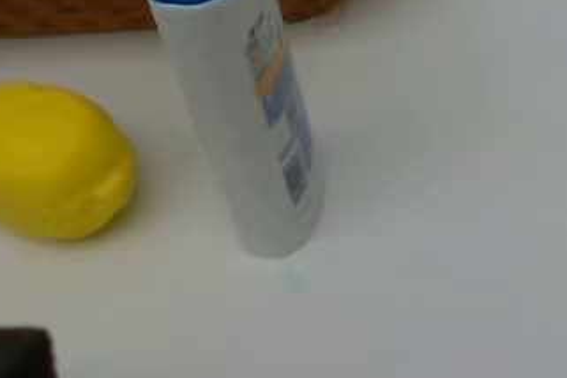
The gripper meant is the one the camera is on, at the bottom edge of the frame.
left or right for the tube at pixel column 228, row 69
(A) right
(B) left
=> (B) left
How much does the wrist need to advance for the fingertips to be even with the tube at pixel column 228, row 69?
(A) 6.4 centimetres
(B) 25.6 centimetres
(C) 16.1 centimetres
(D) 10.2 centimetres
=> (B) 25.6 centimetres
